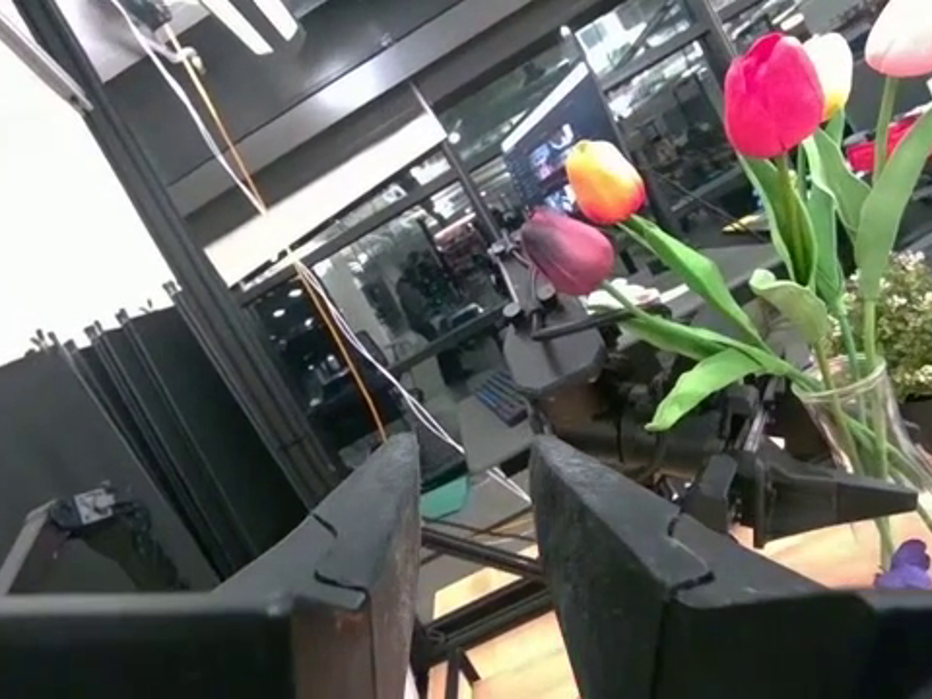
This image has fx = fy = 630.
Sweeping sideways from the photo's centre, which direction gets you to the edge without ever passing the vase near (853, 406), left or right? Return JSON.
=> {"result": "left"}
Would the centre of the photo get closer to the leaf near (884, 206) if the leaf were nudged slightly leftward? Return JSON.
=> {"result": "yes"}
Is 'go left' good advice for getting the gripper to the leaf, judging by the camera view? Return JSON.
=> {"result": "no"}
